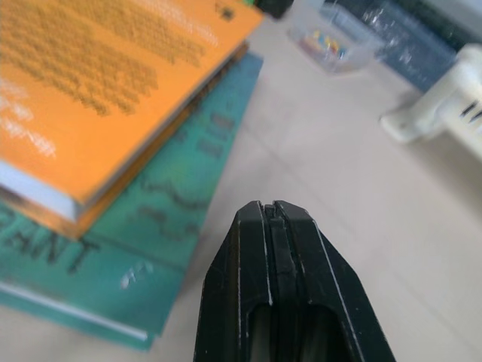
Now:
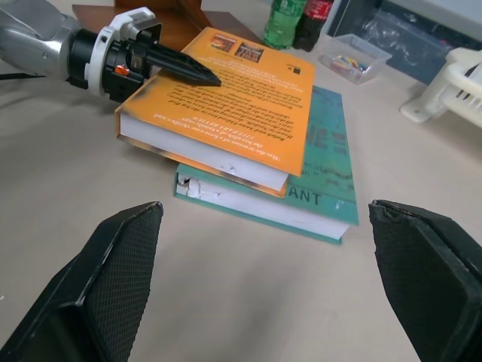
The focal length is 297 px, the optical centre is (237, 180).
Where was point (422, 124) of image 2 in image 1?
[405, 145]
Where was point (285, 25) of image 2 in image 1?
out of view
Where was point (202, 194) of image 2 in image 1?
out of view
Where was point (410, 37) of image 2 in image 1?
[416, 37]
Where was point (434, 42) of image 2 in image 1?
[442, 47]
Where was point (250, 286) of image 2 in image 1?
out of view
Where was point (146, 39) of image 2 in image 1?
out of view
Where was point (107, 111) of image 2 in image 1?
out of view
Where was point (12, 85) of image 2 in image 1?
out of view
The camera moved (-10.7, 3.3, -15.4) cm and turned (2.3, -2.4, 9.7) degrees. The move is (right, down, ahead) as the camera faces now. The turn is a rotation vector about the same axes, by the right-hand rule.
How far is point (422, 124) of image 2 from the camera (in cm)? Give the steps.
Same point in image 1: (405, 145)
Lens distortion: small
With the camera's turn undone = (405, 145) rotated by (-2.3, 2.4, -9.7) degrees = (413, 127)
Shift in x = 413 - 422 = -9 px, too small to triangulate
Depth ≈ 49.9 cm
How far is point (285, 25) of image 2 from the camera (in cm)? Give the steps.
Same point in image 1: out of view, so can't triangulate
Depth ≈ 52.6 cm
